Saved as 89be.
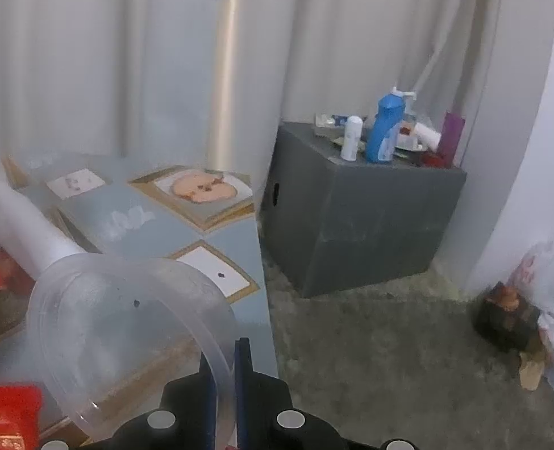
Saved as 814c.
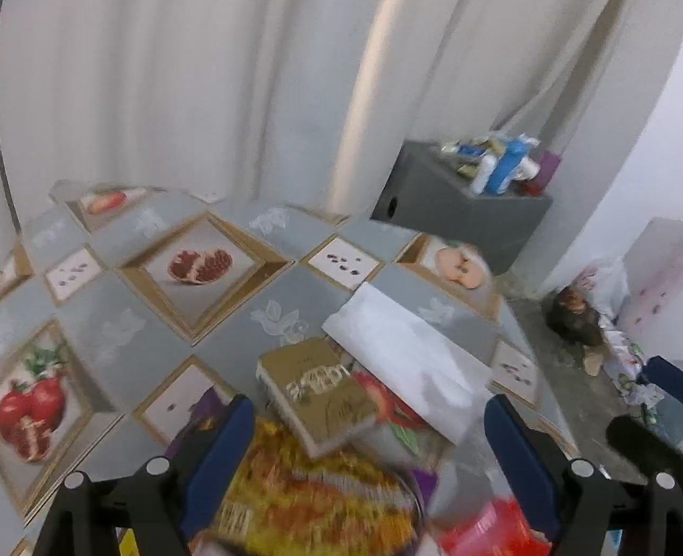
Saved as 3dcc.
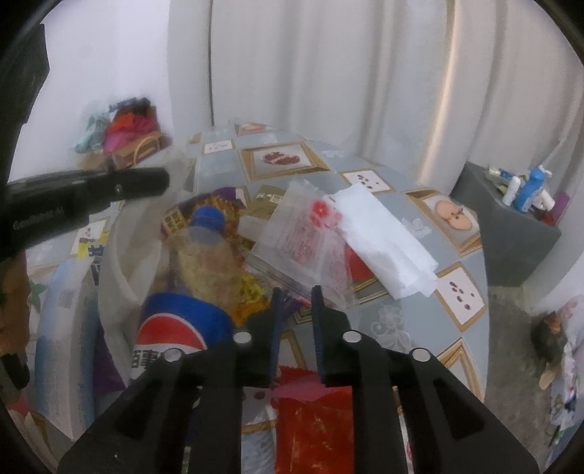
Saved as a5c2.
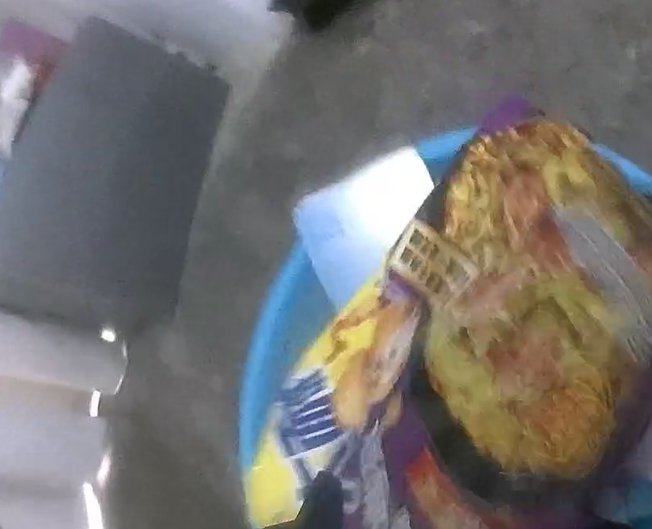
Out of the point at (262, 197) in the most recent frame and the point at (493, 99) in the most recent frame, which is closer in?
The point at (493, 99) in the most recent frame
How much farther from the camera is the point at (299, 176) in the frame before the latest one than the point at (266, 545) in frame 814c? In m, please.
0.176 meters
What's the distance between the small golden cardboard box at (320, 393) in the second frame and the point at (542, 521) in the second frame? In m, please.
0.154 meters
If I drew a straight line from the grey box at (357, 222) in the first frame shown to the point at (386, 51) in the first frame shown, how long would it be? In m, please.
0.587 meters
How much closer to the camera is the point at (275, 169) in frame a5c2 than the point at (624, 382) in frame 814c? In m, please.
0.158 meters
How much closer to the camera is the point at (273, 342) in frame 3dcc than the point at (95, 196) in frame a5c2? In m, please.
0.731 meters
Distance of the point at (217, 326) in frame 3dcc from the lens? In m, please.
0.106 meters
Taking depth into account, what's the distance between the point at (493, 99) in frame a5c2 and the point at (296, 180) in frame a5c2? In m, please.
0.294 meters
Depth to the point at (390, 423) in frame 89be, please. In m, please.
0.634 meters
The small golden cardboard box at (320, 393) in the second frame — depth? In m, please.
0.193 meters
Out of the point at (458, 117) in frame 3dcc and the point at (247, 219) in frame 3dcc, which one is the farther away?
The point at (458, 117) in frame 3dcc
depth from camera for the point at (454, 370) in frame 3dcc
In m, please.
0.127 meters
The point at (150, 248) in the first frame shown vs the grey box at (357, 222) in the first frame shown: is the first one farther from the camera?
No
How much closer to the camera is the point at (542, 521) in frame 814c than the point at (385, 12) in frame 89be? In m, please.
0.852 meters
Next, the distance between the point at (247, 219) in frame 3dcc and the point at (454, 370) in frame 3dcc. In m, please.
0.215 meters
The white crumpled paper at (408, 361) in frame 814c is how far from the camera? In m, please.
0.263 meters
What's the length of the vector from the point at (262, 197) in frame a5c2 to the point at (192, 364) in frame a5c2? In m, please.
0.268 meters
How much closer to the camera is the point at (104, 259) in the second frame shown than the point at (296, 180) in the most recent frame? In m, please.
0.396 meters
